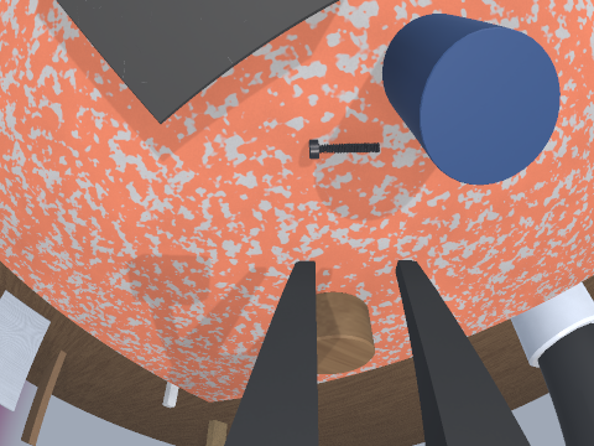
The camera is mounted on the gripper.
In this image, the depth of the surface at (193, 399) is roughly 209.0 centimetres.
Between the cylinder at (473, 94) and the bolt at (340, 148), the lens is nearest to the cylinder.
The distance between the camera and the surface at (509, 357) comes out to 175.5 centimetres.
